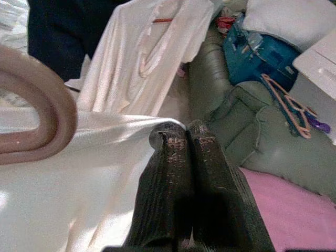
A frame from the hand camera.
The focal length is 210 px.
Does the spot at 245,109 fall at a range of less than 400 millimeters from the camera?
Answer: Nope
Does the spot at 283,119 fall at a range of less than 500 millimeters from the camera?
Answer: Nope
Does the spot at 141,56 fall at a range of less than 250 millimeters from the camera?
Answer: Nope
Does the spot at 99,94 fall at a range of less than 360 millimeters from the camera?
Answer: Nope
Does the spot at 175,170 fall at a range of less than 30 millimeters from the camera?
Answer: Nope
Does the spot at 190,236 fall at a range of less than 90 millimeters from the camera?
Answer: Yep
